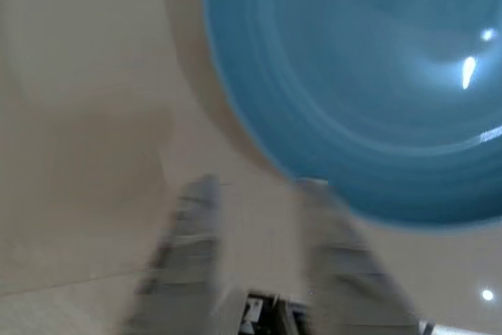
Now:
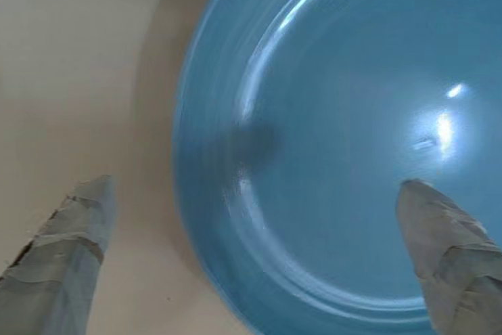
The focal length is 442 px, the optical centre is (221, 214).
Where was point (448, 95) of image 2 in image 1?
out of view
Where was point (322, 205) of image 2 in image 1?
[339, 47]
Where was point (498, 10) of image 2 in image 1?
out of view
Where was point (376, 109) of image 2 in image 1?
out of view
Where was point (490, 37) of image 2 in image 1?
out of view
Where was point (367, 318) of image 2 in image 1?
[388, 165]
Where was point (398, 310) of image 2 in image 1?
[419, 158]
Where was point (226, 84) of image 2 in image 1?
out of view
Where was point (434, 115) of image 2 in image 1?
out of view
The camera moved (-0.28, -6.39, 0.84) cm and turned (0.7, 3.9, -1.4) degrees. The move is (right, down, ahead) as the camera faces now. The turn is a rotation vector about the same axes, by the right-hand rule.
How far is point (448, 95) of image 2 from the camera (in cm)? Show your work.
In image 1: out of view, so can't triangulate
Depth ≈ 16.9 cm
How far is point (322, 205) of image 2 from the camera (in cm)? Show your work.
In image 1: (339, 47)
Lens distortion: small
With the camera's turn undone = (339, 47) rotated by (-0.7, -3.9, 1.4) degrees = (311, 58)
Parallax in y = 58 − 205 = -147 px
Pixels from centre = 58 − 214 = -156 px
Depth = (focal length × move down − pixels from centre × move ahead) / parallax = (442 × (-6.39) − (-156) × 0.84) / (-147) = (-2824.38 − (-131.04)) / (-147) = -2693.34 / (-147) = 18.3 cm
